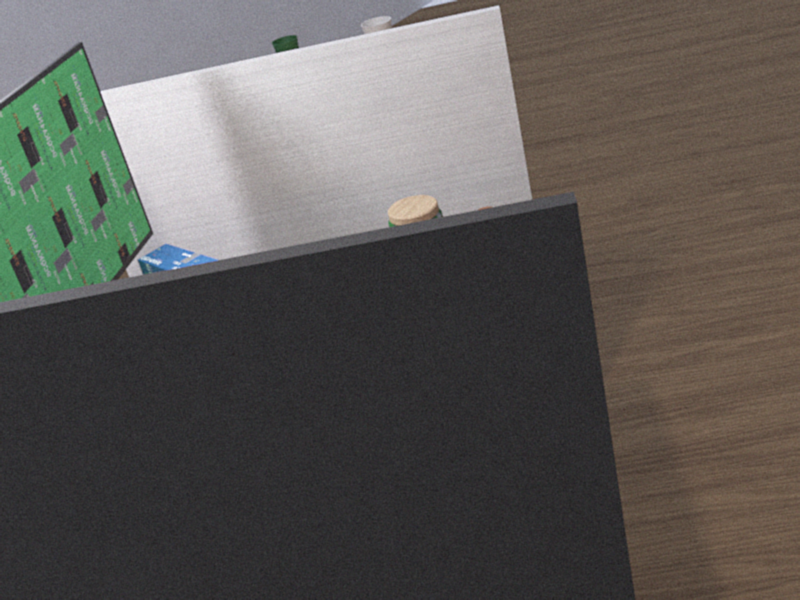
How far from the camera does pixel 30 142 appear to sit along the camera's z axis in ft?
4.809

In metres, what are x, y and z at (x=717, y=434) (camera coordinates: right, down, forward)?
(0.680, 0.288, 2.245)

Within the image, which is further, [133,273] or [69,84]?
[133,273]

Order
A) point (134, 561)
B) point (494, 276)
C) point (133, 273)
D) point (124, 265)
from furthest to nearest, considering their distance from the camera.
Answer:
point (133, 273), point (124, 265), point (134, 561), point (494, 276)

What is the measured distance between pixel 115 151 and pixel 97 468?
0.878 m

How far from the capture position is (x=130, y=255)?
1708mm

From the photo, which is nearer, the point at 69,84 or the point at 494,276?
the point at 494,276

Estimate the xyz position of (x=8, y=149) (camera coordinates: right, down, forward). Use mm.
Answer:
(-528, -203, 1415)

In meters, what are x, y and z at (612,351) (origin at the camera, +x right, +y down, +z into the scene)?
(0.525, 0.127, 2.593)

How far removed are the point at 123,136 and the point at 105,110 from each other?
298 millimetres

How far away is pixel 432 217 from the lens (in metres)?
1.588

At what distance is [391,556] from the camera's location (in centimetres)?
98.0

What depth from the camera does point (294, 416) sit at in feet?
2.952

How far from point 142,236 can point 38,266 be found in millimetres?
311

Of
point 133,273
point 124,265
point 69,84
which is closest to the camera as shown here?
point 69,84

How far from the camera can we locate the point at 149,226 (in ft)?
5.841

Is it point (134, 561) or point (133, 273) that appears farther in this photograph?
point (133, 273)

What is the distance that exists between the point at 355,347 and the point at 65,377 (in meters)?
0.247

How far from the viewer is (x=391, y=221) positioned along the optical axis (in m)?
1.602

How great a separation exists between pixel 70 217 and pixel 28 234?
0.113 m

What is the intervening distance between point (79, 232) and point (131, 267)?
21.62 inches

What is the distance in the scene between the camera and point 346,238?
830 millimetres

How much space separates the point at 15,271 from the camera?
1.403 metres
